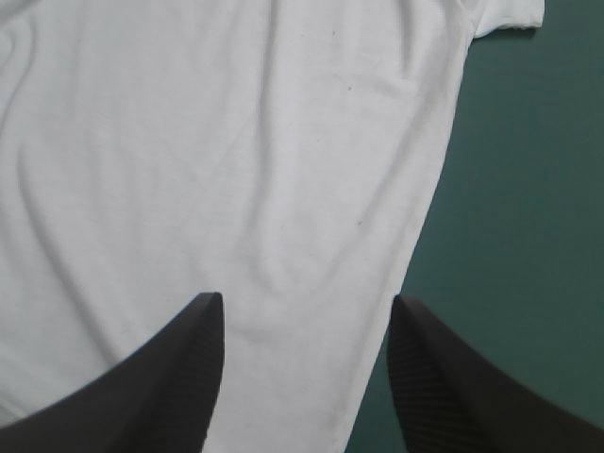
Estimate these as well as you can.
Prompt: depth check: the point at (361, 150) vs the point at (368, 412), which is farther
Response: the point at (361, 150)

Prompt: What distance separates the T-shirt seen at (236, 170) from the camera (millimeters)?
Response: ~332 mm

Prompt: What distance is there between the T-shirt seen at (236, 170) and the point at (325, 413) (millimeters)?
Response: ~169 mm

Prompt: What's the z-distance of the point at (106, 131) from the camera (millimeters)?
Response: ~344 mm

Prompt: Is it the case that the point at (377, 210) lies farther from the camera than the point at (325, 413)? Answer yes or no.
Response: yes

